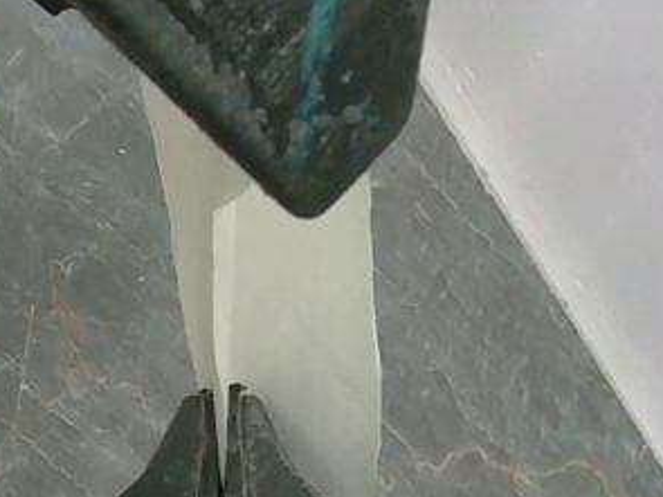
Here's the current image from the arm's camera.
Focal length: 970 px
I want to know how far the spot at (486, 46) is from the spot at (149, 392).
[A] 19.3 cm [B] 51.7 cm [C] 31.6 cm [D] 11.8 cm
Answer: [C]
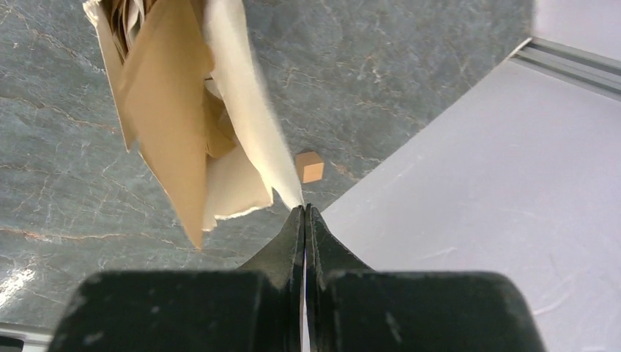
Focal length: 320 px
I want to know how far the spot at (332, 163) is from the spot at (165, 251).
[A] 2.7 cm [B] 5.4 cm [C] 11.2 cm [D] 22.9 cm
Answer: [D]
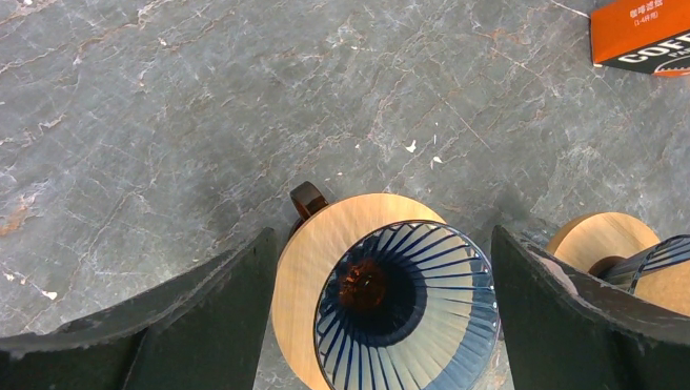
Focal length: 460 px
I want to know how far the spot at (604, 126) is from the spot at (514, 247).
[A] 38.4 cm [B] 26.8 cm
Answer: [A]
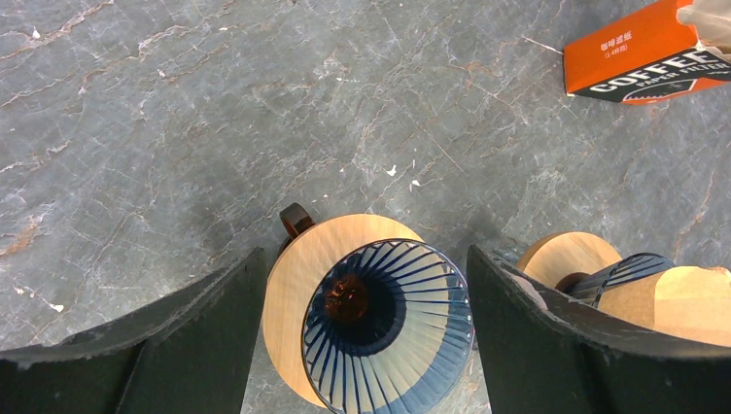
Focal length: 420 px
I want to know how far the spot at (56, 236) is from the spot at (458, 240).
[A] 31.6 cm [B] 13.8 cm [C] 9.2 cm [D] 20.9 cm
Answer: [A]
